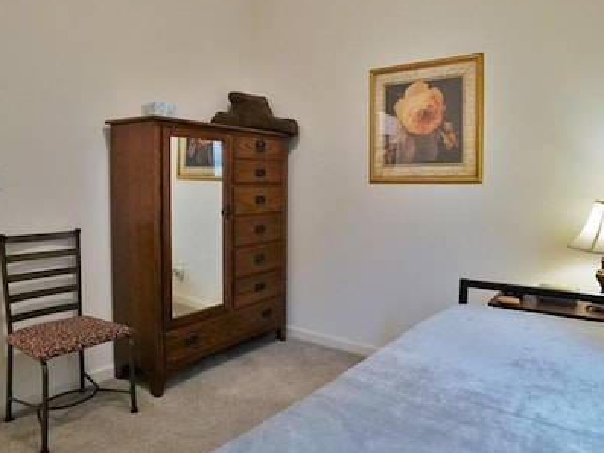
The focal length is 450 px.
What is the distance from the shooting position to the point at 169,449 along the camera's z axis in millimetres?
2051

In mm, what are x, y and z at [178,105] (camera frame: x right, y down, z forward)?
(-817, -829, 3134)

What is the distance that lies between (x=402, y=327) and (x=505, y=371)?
1.66 meters

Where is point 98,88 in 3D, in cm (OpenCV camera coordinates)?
(-115, -80, 270)

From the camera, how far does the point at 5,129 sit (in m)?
2.37

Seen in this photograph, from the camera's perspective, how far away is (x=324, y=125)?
3176 mm

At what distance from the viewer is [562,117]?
2.19 meters

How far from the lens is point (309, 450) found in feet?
3.03

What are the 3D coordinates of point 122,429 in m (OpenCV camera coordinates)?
(-0.81, 0.93, 2.23)

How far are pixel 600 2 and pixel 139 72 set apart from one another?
265cm

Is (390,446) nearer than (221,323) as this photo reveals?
Yes

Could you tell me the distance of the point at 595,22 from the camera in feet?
6.74

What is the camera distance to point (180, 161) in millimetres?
2568

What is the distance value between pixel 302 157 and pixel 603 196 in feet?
6.54

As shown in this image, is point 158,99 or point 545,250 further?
point 158,99

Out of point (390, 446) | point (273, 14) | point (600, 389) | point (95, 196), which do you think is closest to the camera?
point (390, 446)

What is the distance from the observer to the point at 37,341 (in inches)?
84.8

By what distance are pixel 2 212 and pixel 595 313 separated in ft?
9.43

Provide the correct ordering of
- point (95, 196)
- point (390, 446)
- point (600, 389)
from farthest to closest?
point (95, 196)
point (600, 389)
point (390, 446)

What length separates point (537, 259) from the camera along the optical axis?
90.6 inches

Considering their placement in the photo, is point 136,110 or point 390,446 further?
point 136,110

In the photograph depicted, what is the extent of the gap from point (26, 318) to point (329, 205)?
1.83 meters

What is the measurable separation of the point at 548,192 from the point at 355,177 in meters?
1.26
